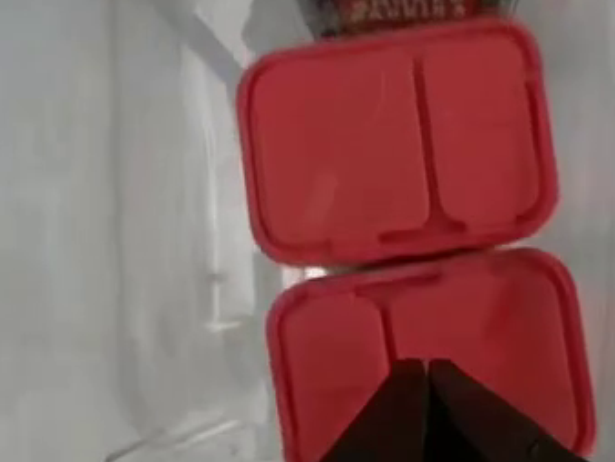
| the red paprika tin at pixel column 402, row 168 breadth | 2 inches. |
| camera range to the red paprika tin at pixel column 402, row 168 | 5 inches. |
